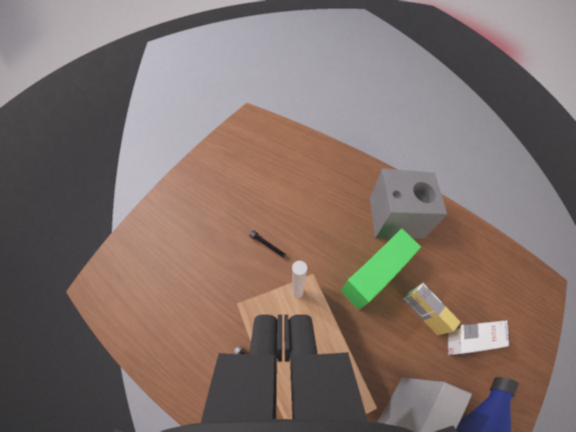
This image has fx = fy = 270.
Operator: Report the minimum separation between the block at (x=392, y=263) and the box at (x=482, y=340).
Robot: roughly 8.8 centimeters
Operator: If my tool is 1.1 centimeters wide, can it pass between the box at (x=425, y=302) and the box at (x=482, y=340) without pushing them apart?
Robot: no
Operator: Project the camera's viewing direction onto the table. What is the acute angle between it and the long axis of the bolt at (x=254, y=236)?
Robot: roughly 52 deg
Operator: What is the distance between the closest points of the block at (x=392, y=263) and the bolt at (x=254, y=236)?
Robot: roughly 6.8 centimeters
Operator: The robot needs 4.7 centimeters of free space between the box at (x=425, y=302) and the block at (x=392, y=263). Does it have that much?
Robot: no
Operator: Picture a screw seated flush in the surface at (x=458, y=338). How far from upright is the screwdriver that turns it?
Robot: roughly 88 deg
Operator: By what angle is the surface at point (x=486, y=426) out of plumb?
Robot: roughly 39 deg
